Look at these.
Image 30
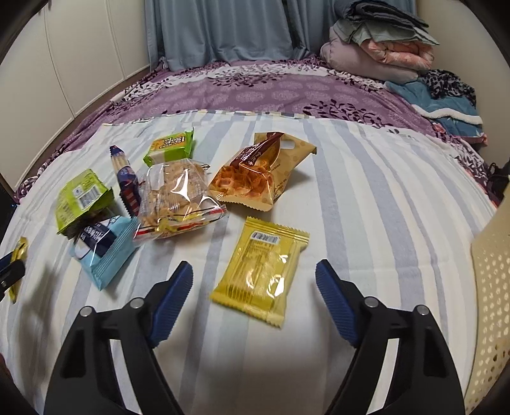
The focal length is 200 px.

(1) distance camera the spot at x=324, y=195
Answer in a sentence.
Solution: The spot at x=324, y=195 has a depth from the camera of 19.3 cm.
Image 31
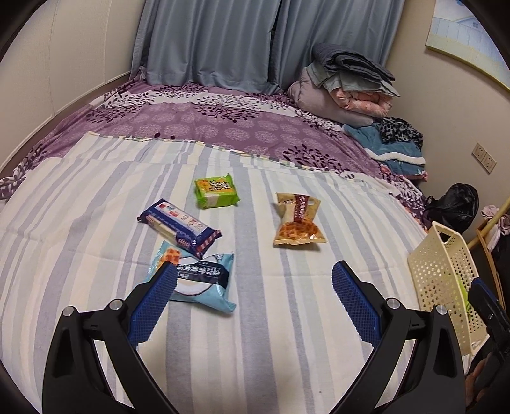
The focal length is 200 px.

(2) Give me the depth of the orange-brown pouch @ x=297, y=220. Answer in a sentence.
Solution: The distance between the lens and the orange-brown pouch @ x=297, y=220 is 29.3 cm.
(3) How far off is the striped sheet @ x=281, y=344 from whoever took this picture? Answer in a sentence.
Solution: Judging by eye, the striped sheet @ x=281, y=344 is 18.8 cm from the camera.
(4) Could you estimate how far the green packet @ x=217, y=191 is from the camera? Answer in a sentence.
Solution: Measured from the camera, the green packet @ x=217, y=191 is 32.7 cm away.
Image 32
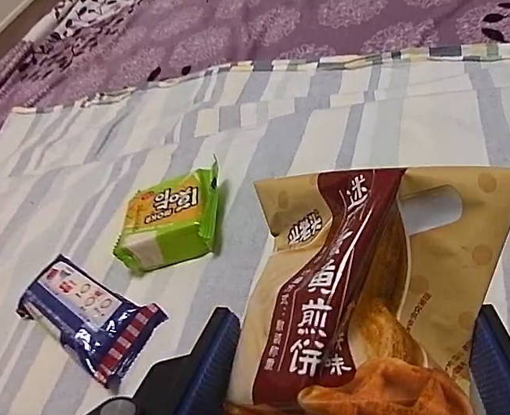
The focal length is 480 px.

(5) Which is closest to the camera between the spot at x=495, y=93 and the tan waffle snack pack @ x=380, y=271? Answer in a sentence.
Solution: In this photo, of the spot at x=495, y=93 and the tan waffle snack pack @ x=380, y=271, the one closer to the camera is the tan waffle snack pack @ x=380, y=271.
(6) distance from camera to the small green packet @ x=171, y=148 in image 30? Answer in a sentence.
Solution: The depth of the small green packet @ x=171, y=148 in image 30 is 23.7 cm.
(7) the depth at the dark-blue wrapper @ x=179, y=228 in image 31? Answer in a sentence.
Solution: The distance between the lens and the dark-blue wrapper @ x=179, y=228 in image 31 is 25.4 cm.
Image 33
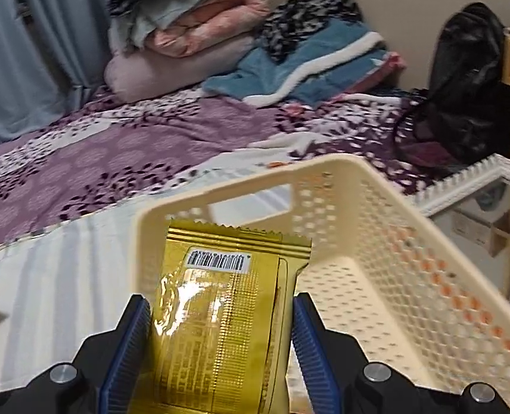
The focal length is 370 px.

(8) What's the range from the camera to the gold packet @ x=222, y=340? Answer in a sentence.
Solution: The camera sees the gold packet @ x=222, y=340 at a depth of 10.8 cm.
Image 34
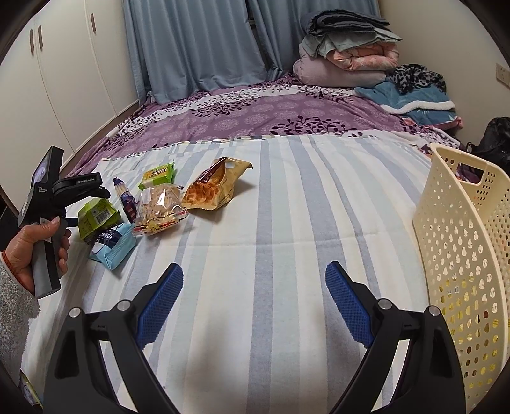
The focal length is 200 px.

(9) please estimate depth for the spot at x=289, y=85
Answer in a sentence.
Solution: The camera's distance to the spot at x=289, y=85 comes out to 98.3 cm.
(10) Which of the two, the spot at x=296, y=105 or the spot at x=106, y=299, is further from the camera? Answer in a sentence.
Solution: Comparing the spot at x=106, y=299 and the spot at x=296, y=105, the more distant object is the spot at x=296, y=105.
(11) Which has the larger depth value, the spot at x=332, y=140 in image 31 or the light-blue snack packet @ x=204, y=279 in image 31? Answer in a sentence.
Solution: From the camera's viewpoint, the farther of the spot at x=332, y=140 in image 31 and the light-blue snack packet @ x=204, y=279 in image 31 is the spot at x=332, y=140 in image 31.
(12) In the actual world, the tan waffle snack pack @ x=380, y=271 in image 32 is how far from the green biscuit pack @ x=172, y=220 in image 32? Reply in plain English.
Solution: Straight-line distance, the tan waffle snack pack @ x=380, y=271 in image 32 to the green biscuit pack @ x=172, y=220 in image 32: 20.8 cm.
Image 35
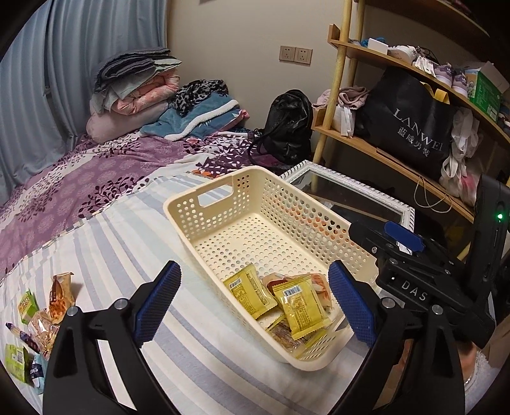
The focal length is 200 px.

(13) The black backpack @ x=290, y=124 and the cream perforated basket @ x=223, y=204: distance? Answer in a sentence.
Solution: The straight-line distance between the black backpack @ x=290, y=124 and the cream perforated basket @ x=223, y=204 is 52.4 cm.
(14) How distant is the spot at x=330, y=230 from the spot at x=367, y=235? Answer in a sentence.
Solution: The direct distance between the spot at x=367, y=235 and the spot at x=330, y=230 works out to 13.8 cm.
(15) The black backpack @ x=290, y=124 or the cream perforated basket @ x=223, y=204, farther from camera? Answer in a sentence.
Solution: When the black backpack @ x=290, y=124 and the cream perforated basket @ x=223, y=204 are compared by camera distance, the farther is the black backpack.
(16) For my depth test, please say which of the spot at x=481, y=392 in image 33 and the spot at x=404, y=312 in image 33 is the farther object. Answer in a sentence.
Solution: Depth comparison of the spot at x=481, y=392 in image 33 and the spot at x=404, y=312 in image 33: the farther is the spot at x=404, y=312 in image 33.
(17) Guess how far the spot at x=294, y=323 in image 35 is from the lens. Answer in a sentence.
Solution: The z-distance from the camera to the spot at x=294, y=323 in image 35 is 20.0 cm.
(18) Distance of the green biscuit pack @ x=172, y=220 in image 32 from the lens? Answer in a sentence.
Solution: The picture puts the green biscuit pack @ x=172, y=220 in image 32 at a depth of 29.6 cm.
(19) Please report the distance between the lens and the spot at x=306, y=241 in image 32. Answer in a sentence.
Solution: The spot at x=306, y=241 in image 32 lies at roughly 11.4 cm from the camera.
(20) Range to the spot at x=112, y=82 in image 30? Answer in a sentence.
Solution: The estimated depth of the spot at x=112, y=82 in image 30 from the camera is 70.9 cm.
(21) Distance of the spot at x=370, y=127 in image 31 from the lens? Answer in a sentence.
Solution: The range from the camera to the spot at x=370, y=127 in image 31 is 104.7 cm.
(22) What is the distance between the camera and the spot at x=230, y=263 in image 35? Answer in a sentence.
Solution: Along the camera's viewing axis, the spot at x=230, y=263 in image 35 is 31.7 cm out.
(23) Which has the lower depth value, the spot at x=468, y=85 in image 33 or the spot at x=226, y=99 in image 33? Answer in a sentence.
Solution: Checking the spot at x=468, y=85 in image 33 against the spot at x=226, y=99 in image 33, the one with less depth is the spot at x=468, y=85 in image 33.
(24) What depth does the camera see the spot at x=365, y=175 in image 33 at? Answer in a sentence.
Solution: Measured from the camera, the spot at x=365, y=175 in image 33 is 28.5 cm away.
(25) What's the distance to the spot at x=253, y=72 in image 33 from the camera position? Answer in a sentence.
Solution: Looking through the camera, the spot at x=253, y=72 in image 33 is about 119.1 cm away.
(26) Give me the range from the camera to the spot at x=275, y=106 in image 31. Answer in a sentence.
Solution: The range from the camera to the spot at x=275, y=106 in image 31 is 106.5 cm.
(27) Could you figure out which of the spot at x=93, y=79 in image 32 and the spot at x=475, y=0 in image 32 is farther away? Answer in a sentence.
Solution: Between the spot at x=93, y=79 in image 32 and the spot at x=475, y=0 in image 32, the more distant from the lens is the spot at x=93, y=79 in image 32.
